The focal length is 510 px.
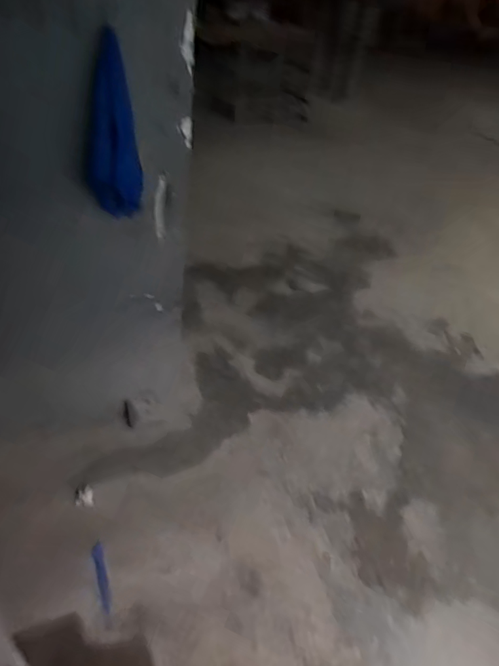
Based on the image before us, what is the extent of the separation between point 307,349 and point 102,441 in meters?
0.956

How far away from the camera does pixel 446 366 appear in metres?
2.241

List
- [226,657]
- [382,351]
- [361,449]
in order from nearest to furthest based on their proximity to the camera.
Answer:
[226,657] < [361,449] < [382,351]

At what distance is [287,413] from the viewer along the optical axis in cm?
192.3

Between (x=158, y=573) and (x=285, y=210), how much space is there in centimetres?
176.8

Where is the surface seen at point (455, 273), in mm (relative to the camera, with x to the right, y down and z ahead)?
(1085, -316, 2662)

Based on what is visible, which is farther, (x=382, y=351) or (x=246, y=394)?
(x=382, y=351)

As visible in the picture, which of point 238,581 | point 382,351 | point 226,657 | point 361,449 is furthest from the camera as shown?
point 382,351

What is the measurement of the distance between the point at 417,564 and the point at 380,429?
520 mm

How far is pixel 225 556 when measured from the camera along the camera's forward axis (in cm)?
153.8

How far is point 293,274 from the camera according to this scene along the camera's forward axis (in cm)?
249.7

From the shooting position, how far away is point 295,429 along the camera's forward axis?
1.886 m

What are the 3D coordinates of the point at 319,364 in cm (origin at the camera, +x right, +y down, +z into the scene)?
(29.7, 13.5, 214.9)

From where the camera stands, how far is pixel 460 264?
2.699 m

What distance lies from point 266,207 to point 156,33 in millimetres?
1560

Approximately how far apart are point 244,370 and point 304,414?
30.2cm

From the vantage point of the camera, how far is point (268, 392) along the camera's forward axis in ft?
6.500

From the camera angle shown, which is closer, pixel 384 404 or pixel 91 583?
pixel 91 583

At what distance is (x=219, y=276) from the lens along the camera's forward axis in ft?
7.960

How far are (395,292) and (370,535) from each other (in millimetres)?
1319

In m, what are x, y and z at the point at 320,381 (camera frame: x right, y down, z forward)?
(0.291, 0.200, 2.071)

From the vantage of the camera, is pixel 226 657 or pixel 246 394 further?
pixel 246 394

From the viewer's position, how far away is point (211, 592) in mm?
1448
